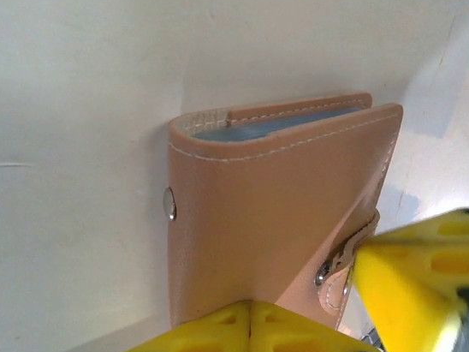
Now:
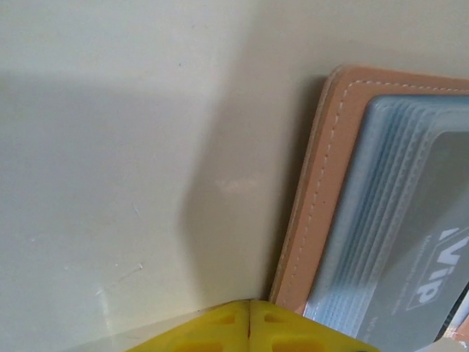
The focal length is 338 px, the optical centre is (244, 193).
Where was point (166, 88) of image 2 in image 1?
out of view
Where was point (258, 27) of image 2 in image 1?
out of view
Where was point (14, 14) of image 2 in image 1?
out of view
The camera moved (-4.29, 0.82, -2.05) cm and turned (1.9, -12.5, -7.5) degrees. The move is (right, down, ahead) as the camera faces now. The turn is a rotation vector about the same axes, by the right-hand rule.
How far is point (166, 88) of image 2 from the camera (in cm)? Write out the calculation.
Same point in image 1: out of view, so can't triangulate
Depth by eye ≈ 5.6 cm
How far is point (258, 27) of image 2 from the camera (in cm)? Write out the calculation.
Same point in image 1: out of view, so can't triangulate
Depth by eye ≈ 5.9 cm
